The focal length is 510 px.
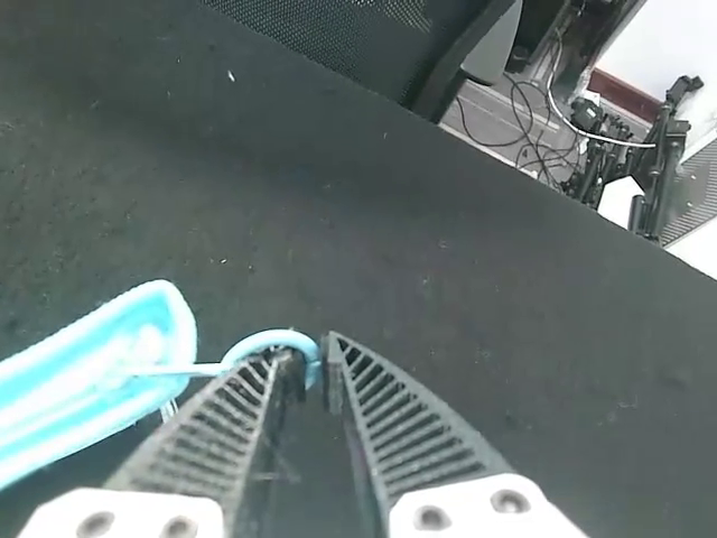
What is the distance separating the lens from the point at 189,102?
1.273 ft

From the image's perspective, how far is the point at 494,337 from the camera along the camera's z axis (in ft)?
1.158

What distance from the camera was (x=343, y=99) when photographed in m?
0.418

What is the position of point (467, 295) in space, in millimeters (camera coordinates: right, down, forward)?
(82, 23, 363)

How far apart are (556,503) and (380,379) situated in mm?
267

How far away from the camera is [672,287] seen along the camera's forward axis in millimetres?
398

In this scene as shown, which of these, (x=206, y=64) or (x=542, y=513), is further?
(x=206, y=64)

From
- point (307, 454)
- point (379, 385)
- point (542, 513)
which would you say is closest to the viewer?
point (542, 513)

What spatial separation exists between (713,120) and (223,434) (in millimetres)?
1355

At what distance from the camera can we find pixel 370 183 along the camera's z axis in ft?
1.274

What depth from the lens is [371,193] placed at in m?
0.385

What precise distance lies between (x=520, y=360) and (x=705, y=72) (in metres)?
1.319

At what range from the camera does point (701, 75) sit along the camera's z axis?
50.41 inches

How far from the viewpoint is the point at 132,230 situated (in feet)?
1.104

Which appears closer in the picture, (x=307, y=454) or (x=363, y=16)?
(x=307, y=454)

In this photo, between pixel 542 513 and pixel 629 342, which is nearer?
pixel 542 513

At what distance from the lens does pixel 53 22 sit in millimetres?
397

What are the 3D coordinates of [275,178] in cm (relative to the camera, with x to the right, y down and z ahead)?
(-5.7, -6.2, 37.4)

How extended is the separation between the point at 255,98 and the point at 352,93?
0.080 meters

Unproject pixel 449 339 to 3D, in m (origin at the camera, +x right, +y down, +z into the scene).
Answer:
(0.066, 0.052, 0.346)

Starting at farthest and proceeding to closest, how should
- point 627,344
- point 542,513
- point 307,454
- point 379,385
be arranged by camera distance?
point 627,344 > point 307,454 > point 379,385 > point 542,513

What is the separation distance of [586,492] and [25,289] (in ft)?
1.206

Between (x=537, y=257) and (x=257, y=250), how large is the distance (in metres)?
0.210
